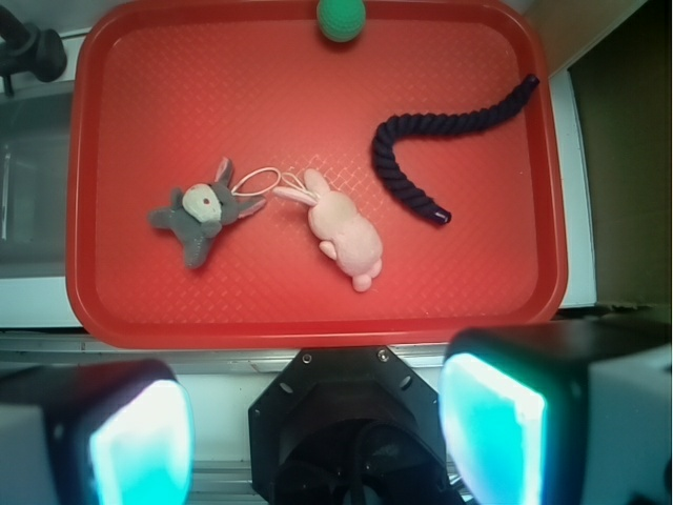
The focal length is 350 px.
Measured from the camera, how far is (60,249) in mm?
286

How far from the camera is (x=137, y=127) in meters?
0.286

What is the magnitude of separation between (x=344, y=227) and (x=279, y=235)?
60 mm

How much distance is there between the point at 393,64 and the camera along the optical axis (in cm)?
29.3

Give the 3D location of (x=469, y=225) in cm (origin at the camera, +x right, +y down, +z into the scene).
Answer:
(12.5, -2.7, 28.8)

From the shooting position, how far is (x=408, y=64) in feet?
0.963

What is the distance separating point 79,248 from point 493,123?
356 mm

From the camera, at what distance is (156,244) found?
282mm

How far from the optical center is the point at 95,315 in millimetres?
270

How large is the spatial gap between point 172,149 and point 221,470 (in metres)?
0.269

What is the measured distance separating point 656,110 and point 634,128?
0.081 feet

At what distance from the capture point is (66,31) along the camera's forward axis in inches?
11.39

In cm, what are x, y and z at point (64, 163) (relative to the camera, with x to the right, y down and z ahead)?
(-22.4, -8.2, 28.9)

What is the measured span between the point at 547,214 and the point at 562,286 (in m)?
0.061

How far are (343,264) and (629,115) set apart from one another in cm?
25.9

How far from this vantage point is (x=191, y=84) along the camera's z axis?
0.947ft

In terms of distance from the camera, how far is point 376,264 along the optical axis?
0.873 feet

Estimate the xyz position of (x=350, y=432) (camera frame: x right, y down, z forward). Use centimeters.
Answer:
(1.8, 10.1, 19.7)
